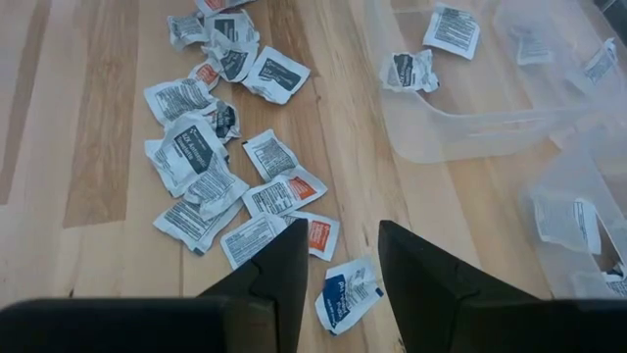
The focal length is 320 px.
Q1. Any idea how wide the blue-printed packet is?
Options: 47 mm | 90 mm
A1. 47 mm

